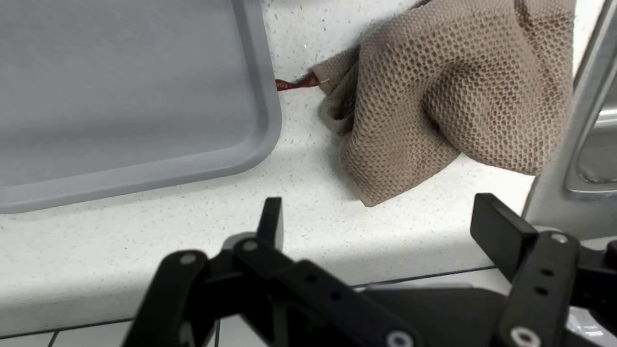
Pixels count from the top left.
> Looking at this photo, what's the depth of the cloth near (409, 106) (inches)?
Approx. 12.0 inches.
> Need depth of point (16, 171) from the camera. Give it in inches.
Approx. 12.4 inches.
> Would you say point (332, 224) lies more than 20 inches from where the camera is?
No.
> What distance is there between point (300, 15) and the cloth near (409, 106) (inches)?
Approx. 4.7 inches.
> What depth would a depth sensor at the camera report for point (372, 18) (inches)?
Approx. 11.1 inches.
